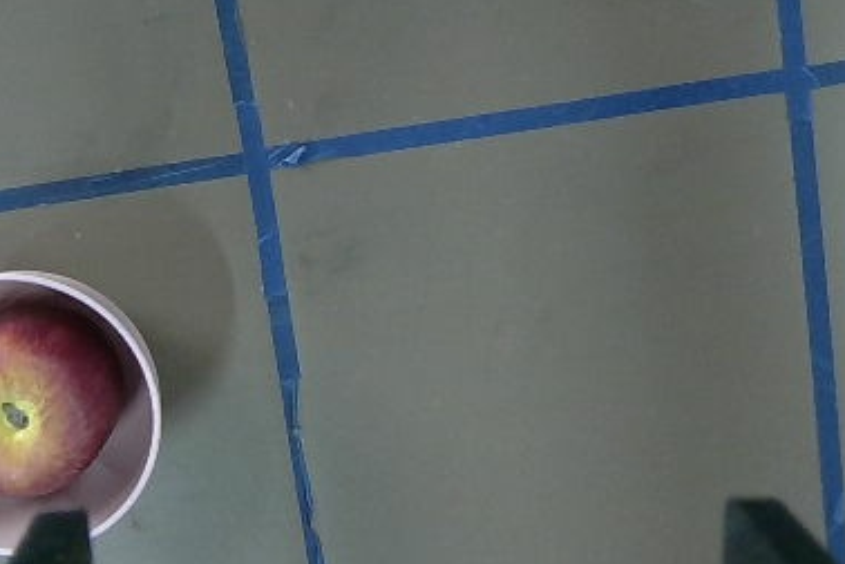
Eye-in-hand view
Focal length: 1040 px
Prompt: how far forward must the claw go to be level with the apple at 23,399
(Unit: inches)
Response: Around 9.4 in

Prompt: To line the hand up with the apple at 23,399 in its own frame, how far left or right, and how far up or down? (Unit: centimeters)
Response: 13.1 cm left / 6.2 cm down

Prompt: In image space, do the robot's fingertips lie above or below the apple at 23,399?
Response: Below

